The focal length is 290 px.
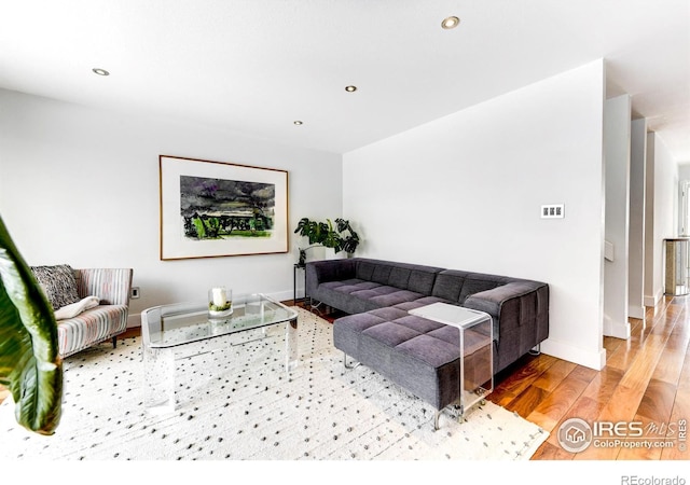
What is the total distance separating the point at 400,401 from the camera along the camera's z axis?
6.30 ft

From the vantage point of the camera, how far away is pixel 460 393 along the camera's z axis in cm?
174

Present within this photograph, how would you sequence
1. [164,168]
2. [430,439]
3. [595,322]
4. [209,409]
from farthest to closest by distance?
[164,168] → [595,322] → [209,409] → [430,439]

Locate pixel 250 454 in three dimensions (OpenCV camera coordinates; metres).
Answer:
(-0.48, 1.08, 1.49)

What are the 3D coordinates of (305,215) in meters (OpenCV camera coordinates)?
(-0.63, -0.44, 4.68)

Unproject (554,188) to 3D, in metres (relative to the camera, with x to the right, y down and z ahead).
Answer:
(1.81, -0.47, 2.53)

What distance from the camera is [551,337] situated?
257cm

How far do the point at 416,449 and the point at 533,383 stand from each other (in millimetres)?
1181

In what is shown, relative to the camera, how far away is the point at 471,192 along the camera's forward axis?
315 cm

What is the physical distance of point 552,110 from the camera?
2523 millimetres

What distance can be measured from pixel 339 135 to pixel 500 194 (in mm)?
2245

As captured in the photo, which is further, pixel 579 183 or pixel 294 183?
pixel 294 183

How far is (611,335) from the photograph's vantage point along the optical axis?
9.80ft

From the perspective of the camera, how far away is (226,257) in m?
3.98

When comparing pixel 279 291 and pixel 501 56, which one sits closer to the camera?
pixel 501 56

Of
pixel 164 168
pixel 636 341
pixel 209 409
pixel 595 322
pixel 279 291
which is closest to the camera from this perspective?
pixel 209 409

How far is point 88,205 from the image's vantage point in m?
3.12

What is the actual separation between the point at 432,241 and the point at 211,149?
3.08m

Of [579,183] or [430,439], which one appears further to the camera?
[579,183]

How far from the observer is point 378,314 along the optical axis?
2459 millimetres

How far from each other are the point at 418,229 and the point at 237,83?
101 inches

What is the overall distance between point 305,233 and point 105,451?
10.6 feet

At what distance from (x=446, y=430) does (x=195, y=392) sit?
5.47 ft
